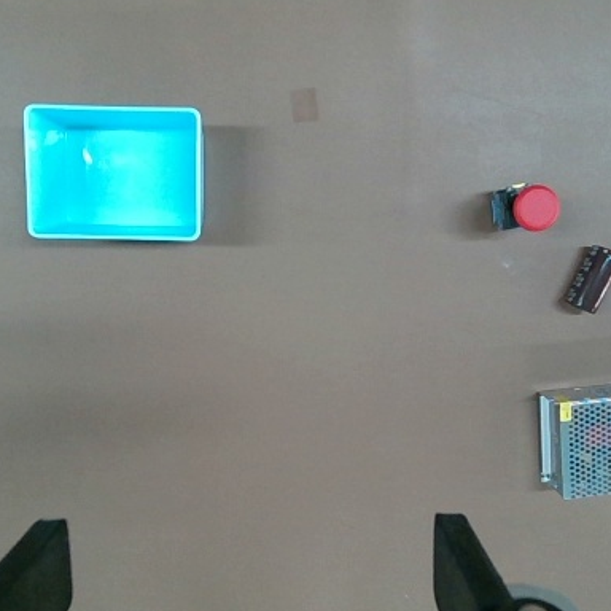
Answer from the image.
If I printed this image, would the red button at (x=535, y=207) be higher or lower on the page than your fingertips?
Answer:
Higher
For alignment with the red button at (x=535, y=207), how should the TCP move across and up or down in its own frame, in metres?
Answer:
Right: 0.209m / up: 0.106m
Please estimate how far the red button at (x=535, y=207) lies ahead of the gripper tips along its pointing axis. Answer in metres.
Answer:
Roughly 0.356m
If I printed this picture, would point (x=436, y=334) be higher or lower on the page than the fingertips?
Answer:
Higher
